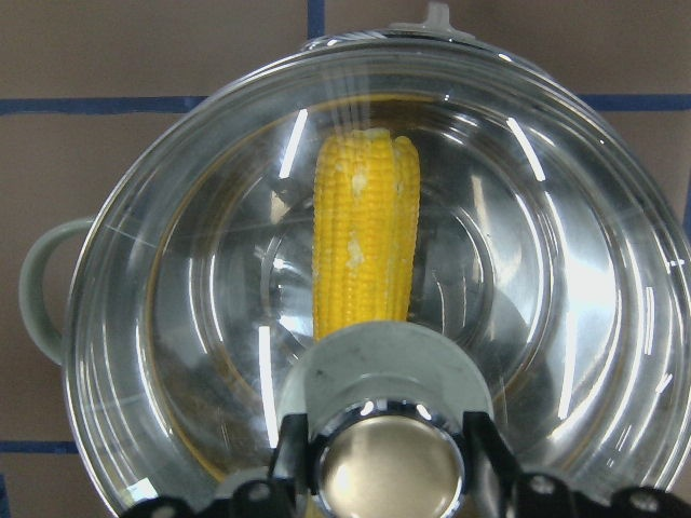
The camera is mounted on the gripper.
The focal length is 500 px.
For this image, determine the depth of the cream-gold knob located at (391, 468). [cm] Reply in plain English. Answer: In this image, the depth of the cream-gold knob located at (391, 468) is roughly 13.6 centimetres.
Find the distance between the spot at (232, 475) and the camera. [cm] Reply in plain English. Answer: The spot at (232, 475) sits 25.4 centimetres from the camera.
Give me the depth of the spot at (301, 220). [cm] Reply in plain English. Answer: Relative to the camera, the spot at (301, 220) sits at a depth of 28.4 centimetres.
